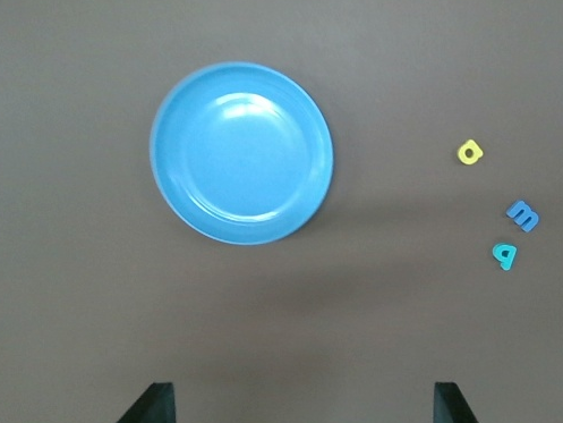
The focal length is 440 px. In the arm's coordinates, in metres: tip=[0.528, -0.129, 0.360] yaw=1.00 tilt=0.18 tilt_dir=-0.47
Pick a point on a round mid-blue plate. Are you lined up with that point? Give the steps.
Round mid-blue plate: pixel (242, 142)
Going straight down, the gripper lands at: (317, 202)
Error right in the picture ≈ -0.082 m
Error up in the picture ≈ 0.066 m
Picture right, in the arm's axes = (cos(yaw), sin(yaw)) = (cos(1.00), sin(1.00)) = (0.540, 0.841)
Picture up, in the arm's axes = (-sin(yaw), cos(yaw)) = (-0.841, 0.540)
Move = error right × picture right + error up × picture up = -0.082 × (0.540, 0.841) + 0.066 × (-0.841, 0.540) = (-0.100, -0.033) m
Target = tip + move = (0.528, -0.129) + (-0.100, -0.033) = (0.428, -0.162) m
Length of the move = √((-0.100)² + (-0.033)²) = 0.105 m
Lined up (within 0.02 m)? 0.105 ≥ 0.02, so no
